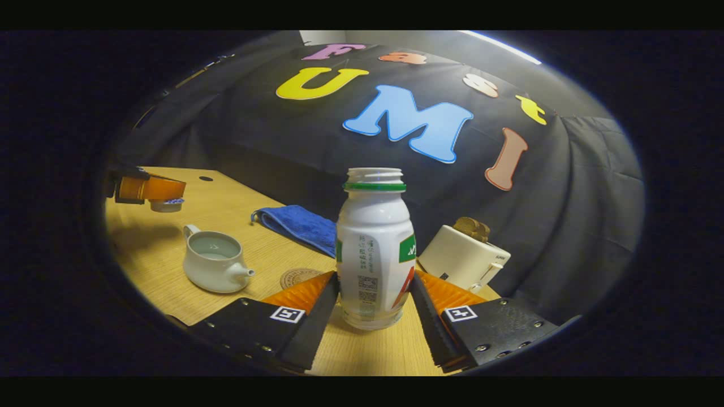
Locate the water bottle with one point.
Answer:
(374, 249)

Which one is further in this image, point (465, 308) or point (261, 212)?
point (261, 212)

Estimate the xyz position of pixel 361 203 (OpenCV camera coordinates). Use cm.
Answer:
(-0.1, -1.0, 10.9)

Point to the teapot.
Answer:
(213, 261)

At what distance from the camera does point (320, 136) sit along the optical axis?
48.6cm

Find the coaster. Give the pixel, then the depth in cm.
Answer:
(298, 276), 23.7 cm

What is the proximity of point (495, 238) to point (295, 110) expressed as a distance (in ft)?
3.063

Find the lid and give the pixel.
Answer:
(166,205)

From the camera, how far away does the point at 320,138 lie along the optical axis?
488mm

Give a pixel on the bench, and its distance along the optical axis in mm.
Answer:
[237, 215], 327 mm

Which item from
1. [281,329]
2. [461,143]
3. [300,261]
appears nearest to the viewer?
[281,329]

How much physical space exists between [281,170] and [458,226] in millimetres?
595

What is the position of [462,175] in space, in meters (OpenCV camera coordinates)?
(0.320, -0.151, 0.461)

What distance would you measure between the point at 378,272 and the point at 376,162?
44.0 cm

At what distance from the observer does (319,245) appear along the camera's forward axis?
1.195ft

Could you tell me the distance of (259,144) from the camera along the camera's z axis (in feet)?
1.709

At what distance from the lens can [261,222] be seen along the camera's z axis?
353 mm

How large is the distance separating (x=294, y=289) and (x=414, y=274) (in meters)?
0.097

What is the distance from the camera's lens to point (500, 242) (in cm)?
48.6

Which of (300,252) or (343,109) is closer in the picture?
(300,252)

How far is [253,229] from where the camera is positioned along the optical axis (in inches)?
12.18

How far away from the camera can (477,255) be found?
282mm
